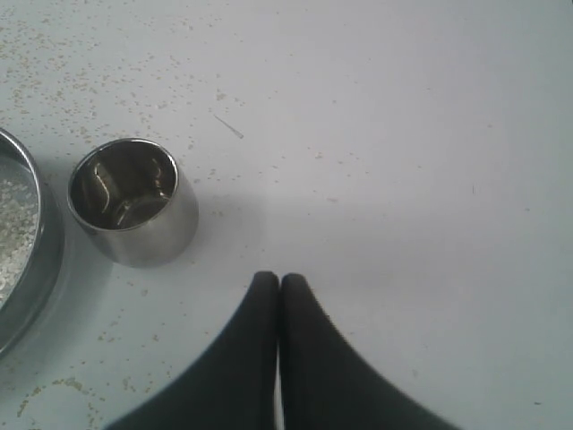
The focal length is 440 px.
Please report the distance between the lens and the spot at pixel (566, 398). Measure in inches. Number only.
Answer:
11.7
is the cup at (135, 204) nearer to camera compared to the spot at pixel (294, 311)
True or false?
Answer:
False.
Camera distance of the spot at pixel (369, 223) in inches? Number only.
Answer:
14.4
